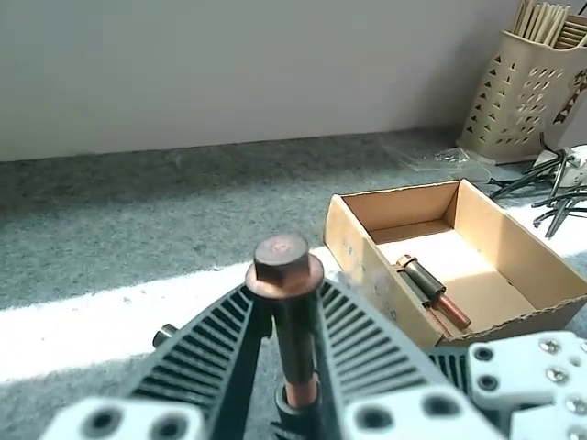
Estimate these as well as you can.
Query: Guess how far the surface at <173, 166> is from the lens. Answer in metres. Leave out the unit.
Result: 0.441
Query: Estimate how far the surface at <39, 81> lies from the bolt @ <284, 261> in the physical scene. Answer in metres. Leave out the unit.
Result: 0.392
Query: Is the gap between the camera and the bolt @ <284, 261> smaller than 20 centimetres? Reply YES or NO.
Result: YES.
